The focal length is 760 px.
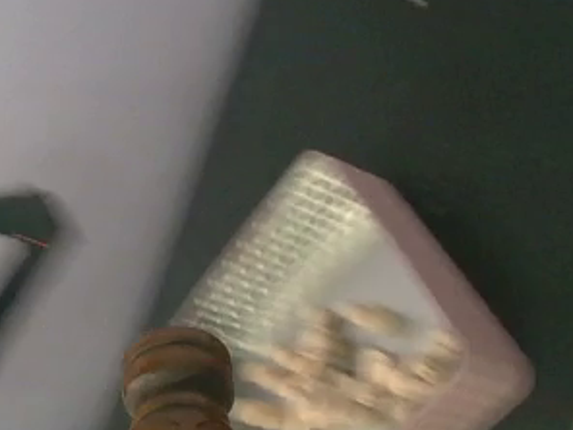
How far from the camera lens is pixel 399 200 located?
1.468 ft

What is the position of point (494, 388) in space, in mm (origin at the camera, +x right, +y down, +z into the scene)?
(96, 81, 372)

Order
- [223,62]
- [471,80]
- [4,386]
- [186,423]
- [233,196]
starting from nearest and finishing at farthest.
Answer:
[186,423] < [471,80] < [233,196] < [4,386] < [223,62]

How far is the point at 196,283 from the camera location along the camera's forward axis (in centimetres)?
61.2

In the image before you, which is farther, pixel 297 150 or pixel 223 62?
pixel 223 62

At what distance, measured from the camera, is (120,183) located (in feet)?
2.328

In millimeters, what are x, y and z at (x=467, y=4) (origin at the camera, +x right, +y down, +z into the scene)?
(105, -124, 474)

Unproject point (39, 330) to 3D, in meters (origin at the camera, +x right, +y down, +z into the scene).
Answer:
(-0.232, 0.109, 0.688)

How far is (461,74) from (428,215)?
85 mm

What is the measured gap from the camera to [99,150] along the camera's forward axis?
0.692 metres

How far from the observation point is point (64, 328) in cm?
70.3

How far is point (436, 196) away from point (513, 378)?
0.380 ft

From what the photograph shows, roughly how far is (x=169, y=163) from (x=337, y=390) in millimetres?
369

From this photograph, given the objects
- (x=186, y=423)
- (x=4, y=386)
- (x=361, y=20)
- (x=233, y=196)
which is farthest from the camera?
(x=4, y=386)

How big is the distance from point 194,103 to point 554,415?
0.479 m

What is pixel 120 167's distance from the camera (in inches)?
27.83

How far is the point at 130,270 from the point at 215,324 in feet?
0.773

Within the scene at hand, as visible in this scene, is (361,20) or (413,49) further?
(361,20)

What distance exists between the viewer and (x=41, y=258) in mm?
187

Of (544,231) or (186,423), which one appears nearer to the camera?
(186,423)

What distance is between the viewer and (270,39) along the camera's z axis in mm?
630

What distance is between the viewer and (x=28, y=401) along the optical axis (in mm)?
694

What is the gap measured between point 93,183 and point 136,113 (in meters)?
0.077
